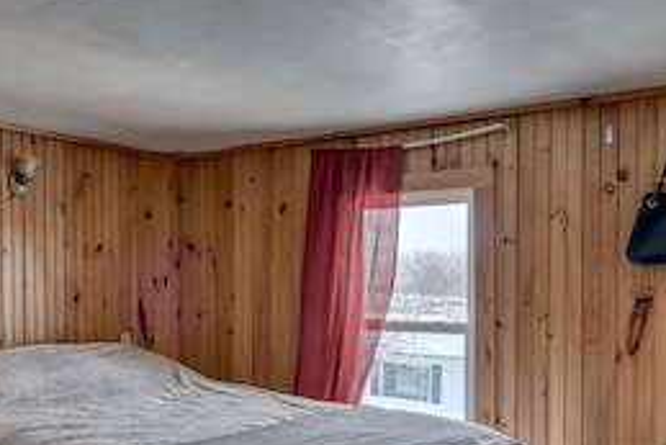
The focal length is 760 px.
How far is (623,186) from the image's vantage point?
11.6 feet

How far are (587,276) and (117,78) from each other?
2189 millimetres

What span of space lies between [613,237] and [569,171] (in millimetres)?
346

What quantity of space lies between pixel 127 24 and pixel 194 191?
2382mm

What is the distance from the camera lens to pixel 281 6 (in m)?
2.29

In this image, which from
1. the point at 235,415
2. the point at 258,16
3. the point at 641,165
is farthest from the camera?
the point at 641,165

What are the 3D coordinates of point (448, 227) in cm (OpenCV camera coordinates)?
(54, 4, 398)

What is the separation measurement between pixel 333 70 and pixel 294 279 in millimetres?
1606

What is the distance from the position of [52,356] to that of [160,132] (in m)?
1.34

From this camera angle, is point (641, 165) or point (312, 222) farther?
point (312, 222)

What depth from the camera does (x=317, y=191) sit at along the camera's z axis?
165 inches

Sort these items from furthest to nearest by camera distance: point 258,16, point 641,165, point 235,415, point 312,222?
point 312,222 → point 641,165 → point 235,415 → point 258,16

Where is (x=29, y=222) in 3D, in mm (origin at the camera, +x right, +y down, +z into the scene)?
(-1599, -5, 3780)

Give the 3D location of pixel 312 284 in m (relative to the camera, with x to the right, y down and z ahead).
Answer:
(-0.13, 0.34, 4.13)

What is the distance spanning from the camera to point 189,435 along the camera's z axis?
8.31 feet

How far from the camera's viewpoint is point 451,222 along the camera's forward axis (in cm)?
397

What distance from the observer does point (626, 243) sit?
11.5 ft

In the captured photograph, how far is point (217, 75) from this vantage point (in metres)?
2.98

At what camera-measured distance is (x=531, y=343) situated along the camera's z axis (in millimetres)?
3684

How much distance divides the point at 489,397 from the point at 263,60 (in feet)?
6.43

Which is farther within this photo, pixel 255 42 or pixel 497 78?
pixel 497 78

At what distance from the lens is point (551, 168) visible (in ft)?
12.1

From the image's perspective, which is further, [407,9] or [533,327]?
[533,327]
